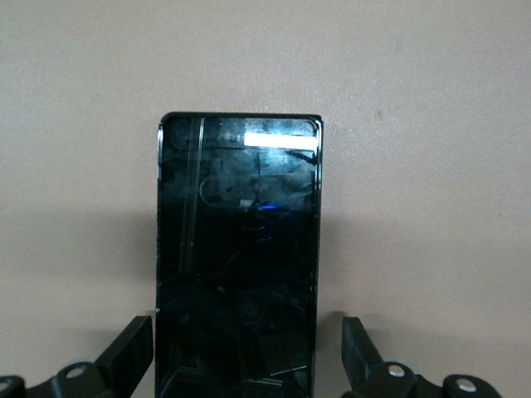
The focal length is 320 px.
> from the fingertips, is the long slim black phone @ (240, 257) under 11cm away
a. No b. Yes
b.
